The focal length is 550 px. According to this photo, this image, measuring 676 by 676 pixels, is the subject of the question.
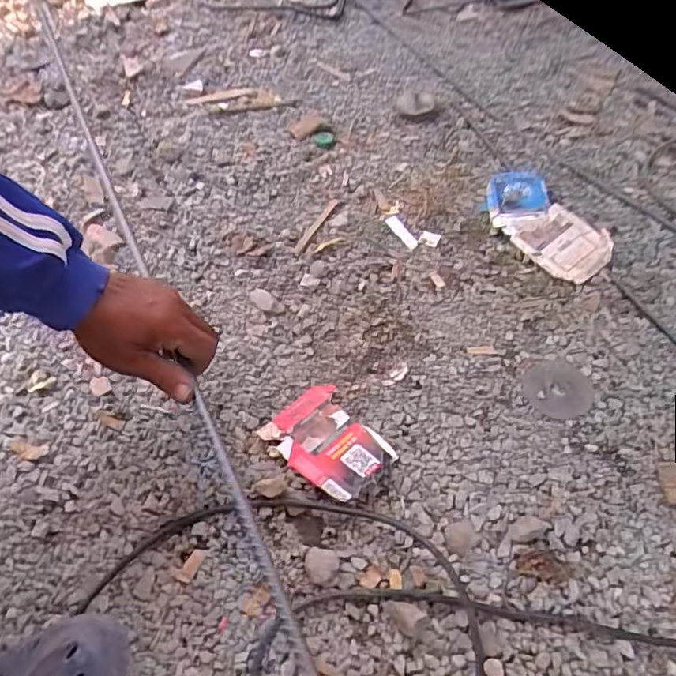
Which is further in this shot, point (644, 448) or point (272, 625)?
point (644, 448)

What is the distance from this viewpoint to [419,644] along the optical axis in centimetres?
41.5

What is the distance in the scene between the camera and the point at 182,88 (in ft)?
2.87

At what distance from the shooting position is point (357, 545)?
1.512 feet

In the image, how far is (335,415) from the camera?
0.53 metres

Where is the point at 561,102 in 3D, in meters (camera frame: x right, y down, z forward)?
(0.361, -0.380, 0.889)

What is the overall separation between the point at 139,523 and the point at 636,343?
0.52 metres

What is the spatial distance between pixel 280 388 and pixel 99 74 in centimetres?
70.2

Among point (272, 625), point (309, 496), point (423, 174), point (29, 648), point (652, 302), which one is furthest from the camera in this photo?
point (423, 174)

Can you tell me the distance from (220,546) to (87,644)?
123mm

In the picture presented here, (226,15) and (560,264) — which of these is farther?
(226,15)

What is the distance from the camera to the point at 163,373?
0.42 m

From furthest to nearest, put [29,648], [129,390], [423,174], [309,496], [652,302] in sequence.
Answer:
[423,174]
[652,302]
[129,390]
[309,496]
[29,648]

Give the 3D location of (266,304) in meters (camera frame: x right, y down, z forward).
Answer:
(-0.080, -0.038, 0.618)

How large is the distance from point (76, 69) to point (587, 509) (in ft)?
3.25

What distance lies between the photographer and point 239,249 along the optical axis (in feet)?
2.21

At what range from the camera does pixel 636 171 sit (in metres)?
0.77

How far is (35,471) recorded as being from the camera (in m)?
0.50

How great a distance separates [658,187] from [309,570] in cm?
66.5

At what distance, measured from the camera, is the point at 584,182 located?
30.00 inches

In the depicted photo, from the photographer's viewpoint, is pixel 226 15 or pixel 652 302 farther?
pixel 226 15

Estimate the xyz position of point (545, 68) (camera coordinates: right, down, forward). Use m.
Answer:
(0.365, -0.475, 0.971)

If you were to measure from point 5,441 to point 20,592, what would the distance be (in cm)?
14.2
